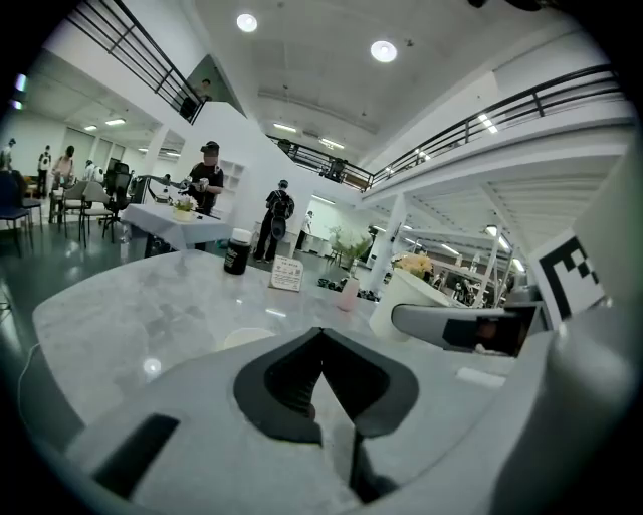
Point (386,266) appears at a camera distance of 302.5 centimeters.
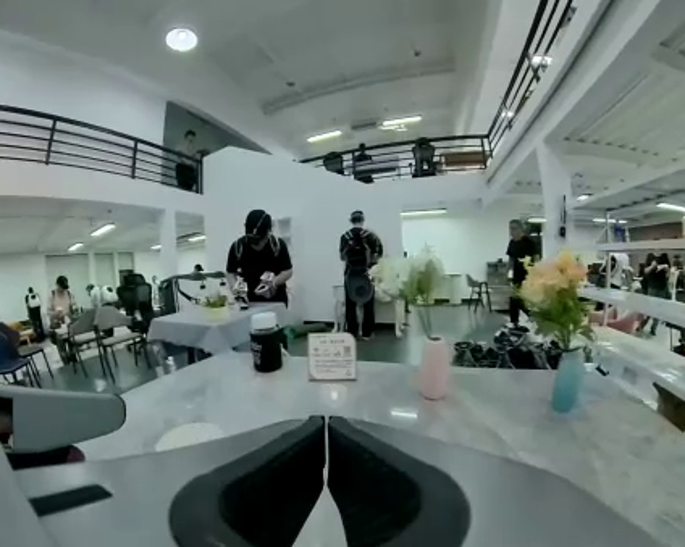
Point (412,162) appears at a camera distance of 522.3 centimeters.
